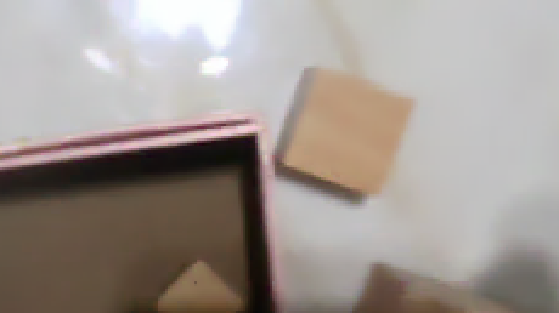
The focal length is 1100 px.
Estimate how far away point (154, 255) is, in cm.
34.6
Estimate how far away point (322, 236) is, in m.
0.348
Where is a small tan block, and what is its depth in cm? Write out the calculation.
Position in the image: (348, 120)
Endpoints: (293, 112), (398, 150)
Size in the image = sqrt((398 - 293)^2 + (150 - 112)^2) = 112 px
True size: about 3.2 cm
Depth = focal length * true size / size in the image = 1100 * 3.2 / 112 = 31.4 cm
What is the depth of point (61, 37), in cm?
33.8
